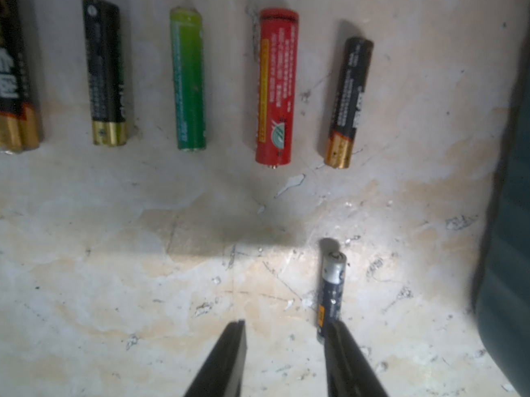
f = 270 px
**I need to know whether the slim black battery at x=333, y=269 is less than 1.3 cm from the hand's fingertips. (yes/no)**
no

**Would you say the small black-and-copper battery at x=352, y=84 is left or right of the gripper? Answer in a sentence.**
To reach the small black-and-copper battery at x=352, y=84, the hand has to go right.

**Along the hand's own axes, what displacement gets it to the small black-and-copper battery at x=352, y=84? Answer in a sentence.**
In the end effector's frame, the offset from the fingertips to the small black-and-copper battery at x=352, y=84 is 2.1 cm right, 7.3 cm up and 3.7 cm forward.

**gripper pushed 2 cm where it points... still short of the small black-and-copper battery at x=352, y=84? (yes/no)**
yes

